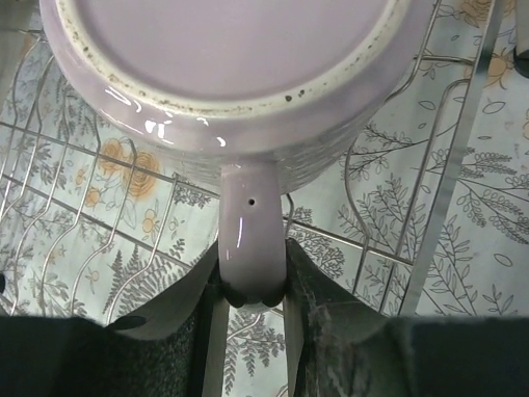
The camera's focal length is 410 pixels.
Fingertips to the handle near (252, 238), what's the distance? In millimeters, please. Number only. 46
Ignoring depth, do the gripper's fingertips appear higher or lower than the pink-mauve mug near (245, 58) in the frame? lower
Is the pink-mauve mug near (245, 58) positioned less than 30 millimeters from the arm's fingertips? no
